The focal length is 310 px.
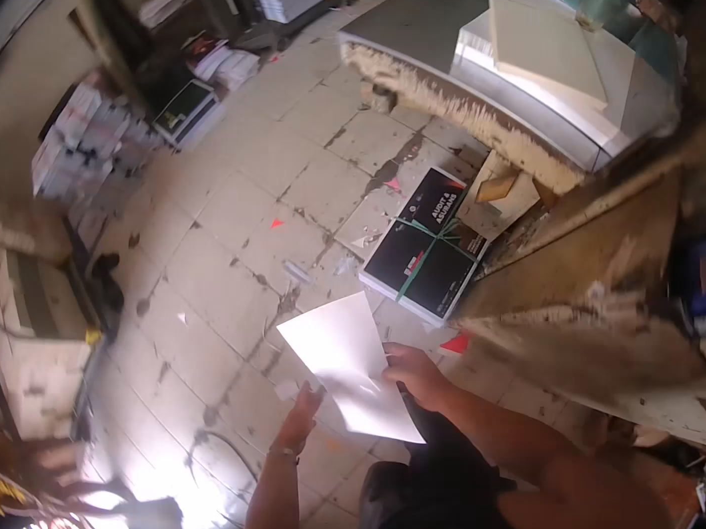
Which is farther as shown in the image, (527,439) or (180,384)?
(180,384)

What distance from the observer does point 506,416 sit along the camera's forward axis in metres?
0.366

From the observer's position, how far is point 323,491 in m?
0.907

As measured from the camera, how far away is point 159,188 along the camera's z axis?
120.0 cm

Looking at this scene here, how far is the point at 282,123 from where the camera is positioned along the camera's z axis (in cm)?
122.8

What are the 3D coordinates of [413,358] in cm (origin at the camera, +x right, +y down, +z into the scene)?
(9.7, 15.4, 48.2)

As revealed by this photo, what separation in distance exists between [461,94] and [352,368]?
0.470 metres

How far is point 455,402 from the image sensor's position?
41.7 centimetres

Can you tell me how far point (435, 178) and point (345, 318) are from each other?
2.287 feet

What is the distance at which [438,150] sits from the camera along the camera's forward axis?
1164mm

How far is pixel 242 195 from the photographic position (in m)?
1.196

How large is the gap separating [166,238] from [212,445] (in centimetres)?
89.2

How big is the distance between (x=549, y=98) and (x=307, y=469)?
4.003 ft

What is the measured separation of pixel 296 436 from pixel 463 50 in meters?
0.683

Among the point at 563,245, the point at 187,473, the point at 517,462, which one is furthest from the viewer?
the point at 187,473

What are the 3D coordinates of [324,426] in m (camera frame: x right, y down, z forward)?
(-0.113, 0.563, 0.974)

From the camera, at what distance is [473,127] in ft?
1.315

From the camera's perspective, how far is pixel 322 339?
545 millimetres

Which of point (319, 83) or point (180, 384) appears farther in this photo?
point (319, 83)

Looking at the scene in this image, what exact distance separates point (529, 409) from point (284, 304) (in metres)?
1.001

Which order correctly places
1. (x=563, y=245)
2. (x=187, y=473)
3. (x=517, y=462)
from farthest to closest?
1. (x=187, y=473)
2. (x=563, y=245)
3. (x=517, y=462)

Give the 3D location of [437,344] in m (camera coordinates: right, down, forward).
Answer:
(0.294, 0.282, 1.033)
